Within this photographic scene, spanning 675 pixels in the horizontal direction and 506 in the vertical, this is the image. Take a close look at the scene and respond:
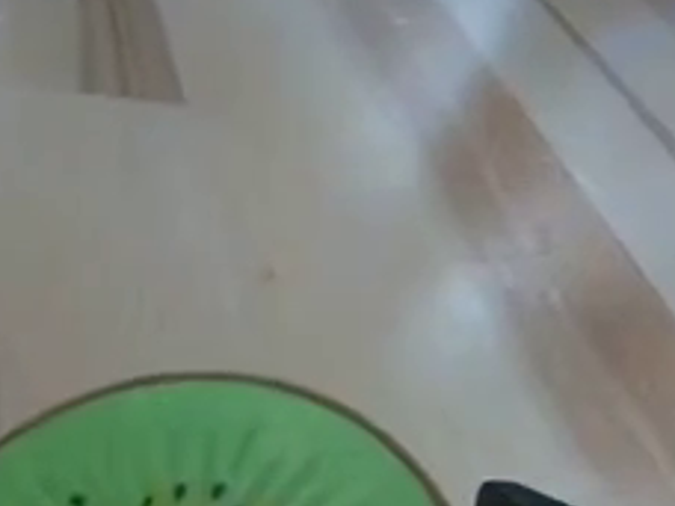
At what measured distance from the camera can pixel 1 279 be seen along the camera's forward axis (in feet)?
0.467

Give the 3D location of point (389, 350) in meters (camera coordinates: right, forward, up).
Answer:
(0.008, 0.163, -0.016)

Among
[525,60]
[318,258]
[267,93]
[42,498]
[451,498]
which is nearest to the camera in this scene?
[42,498]

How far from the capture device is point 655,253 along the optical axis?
0.723 ft

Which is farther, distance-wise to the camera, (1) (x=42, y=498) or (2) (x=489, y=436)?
(2) (x=489, y=436)

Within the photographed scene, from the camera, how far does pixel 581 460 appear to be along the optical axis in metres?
0.159

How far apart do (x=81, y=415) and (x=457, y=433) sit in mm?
80

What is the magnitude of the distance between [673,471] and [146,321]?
0.289ft

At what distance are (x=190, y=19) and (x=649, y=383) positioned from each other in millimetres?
130

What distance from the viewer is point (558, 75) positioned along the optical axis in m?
0.279

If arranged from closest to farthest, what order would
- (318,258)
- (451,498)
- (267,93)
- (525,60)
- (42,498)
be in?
(42,498), (451,498), (318,258), (267,93), (525,60)

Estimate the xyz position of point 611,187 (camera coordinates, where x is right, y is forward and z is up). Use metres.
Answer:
(0.060, 0.238, 0.014)

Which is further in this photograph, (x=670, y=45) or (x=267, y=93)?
(x=670, y=45)

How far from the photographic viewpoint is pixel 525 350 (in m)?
0.176

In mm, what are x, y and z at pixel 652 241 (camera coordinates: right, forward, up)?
(66, 224, 2)

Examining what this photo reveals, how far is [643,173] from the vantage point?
249 mm

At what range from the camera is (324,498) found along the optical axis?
0.082 meters

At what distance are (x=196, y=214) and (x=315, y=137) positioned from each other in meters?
0.045

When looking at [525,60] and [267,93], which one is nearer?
[267,93]

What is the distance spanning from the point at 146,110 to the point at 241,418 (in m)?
0.121

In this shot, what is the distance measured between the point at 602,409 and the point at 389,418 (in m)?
0.042

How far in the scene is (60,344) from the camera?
5.37 inches

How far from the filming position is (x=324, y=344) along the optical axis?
15.8 cm
